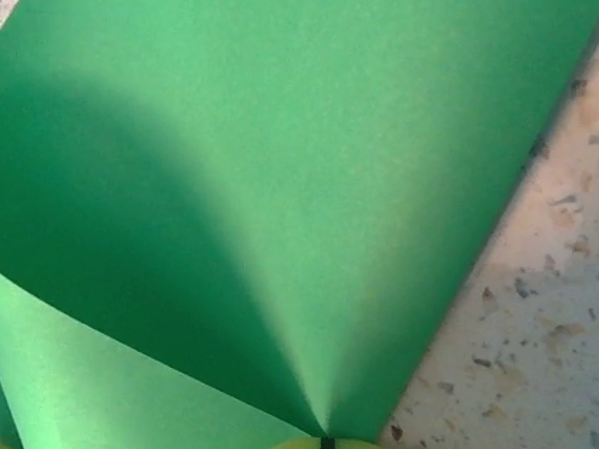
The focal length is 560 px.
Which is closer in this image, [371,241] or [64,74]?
[371,241]

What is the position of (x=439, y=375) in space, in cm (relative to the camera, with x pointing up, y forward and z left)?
(-2.2, 8.1, -2.1)

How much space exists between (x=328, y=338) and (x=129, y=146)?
4.9 centimetres

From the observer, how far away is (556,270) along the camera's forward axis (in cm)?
7.1

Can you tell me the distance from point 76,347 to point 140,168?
3.9 cm

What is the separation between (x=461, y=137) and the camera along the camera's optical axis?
0.242 feet

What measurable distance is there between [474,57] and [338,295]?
39 mm

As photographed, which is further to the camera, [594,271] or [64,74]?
[64,74]

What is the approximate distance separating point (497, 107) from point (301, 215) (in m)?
0.03

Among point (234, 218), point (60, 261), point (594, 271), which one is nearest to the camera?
point (594, 271)

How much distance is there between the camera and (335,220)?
8.4cm

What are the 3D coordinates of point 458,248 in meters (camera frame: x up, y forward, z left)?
(-0.003, 0.076, -0.022)

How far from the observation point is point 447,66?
7.3cm

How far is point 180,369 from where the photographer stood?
0.10m

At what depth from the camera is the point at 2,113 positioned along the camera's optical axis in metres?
0.12

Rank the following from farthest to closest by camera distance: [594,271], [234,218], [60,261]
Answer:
[60,261]
[234,218]
[594,271]

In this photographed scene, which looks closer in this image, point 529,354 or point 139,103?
point 529,354

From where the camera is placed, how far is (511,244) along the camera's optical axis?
0.07m

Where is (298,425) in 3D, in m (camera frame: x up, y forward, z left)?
(-0.034, 0.093, 0.000)

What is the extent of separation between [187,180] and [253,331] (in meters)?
0.03

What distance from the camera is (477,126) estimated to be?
0.07m

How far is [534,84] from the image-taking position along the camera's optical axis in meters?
0.07
